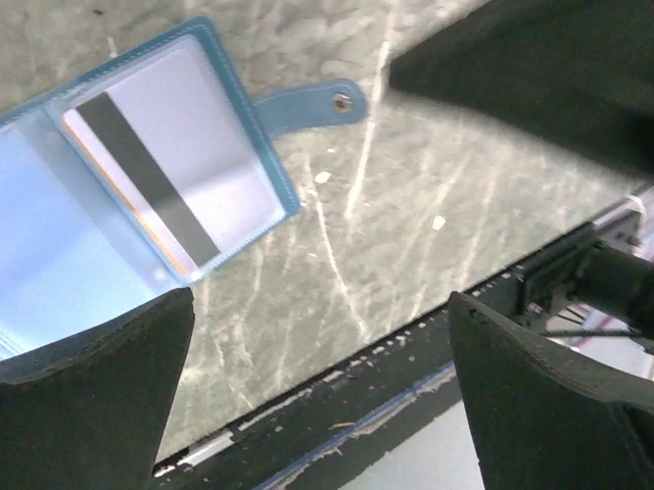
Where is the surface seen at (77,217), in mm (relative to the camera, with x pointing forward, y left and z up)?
(176, 99, 11)

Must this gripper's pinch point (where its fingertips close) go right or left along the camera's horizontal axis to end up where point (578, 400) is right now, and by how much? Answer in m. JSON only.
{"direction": "right", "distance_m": 0.042}

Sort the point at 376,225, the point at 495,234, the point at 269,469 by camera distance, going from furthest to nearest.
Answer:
the point at 495,234 → the point at 269,469 → the point at 376,225

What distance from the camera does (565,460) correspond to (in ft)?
0.24

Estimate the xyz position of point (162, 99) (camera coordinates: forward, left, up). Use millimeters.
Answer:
(178, 66, 58)

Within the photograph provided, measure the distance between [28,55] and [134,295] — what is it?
0.10m

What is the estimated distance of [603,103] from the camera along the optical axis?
0.11 m

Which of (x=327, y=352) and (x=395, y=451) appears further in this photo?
(x=395, y=451)

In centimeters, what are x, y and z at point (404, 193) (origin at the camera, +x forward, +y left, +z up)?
(28.4, -5.0, 3.3)

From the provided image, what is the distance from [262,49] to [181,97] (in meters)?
0.05

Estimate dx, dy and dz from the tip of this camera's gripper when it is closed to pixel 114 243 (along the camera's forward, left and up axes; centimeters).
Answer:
(3.8, 8.7, 1.9)

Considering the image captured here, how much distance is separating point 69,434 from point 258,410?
8.47 inches

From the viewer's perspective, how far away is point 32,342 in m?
0.17

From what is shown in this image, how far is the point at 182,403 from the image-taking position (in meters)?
0.25

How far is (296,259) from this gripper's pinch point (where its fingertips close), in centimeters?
11.0

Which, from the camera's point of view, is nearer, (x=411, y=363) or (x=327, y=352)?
(x=327, y=352)

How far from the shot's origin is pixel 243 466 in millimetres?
294

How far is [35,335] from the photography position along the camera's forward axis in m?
0.17

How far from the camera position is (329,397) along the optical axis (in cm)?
31.6

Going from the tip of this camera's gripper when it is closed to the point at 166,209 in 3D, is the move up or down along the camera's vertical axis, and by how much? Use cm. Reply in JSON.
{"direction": "up", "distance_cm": 3.4}

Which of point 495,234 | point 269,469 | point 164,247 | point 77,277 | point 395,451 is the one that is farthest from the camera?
point 395,451

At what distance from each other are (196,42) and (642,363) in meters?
0.81

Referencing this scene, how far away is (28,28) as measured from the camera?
0.16m

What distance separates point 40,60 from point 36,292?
3.41 inches

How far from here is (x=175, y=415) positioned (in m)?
0.25

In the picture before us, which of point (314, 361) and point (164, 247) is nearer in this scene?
point (164, 247)

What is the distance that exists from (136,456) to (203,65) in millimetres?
148
